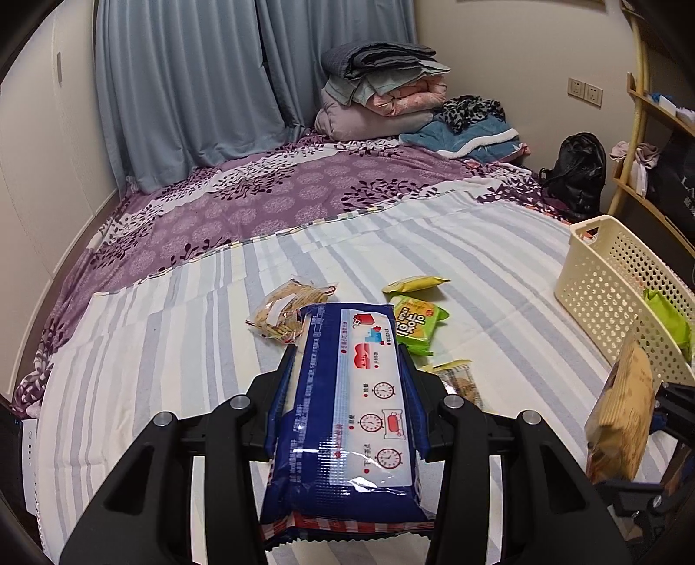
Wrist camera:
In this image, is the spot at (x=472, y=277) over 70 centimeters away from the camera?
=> No.
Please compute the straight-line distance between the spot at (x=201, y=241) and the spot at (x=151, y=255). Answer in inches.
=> 7.0 inches.
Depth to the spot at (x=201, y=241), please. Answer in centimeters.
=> 64.6 centimeters.
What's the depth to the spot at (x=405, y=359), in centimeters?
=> 10.0 centimeters.
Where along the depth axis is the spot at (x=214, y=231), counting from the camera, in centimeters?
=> 67.1 centimeters.
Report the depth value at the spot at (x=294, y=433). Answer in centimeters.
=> 7.1 centimeters.
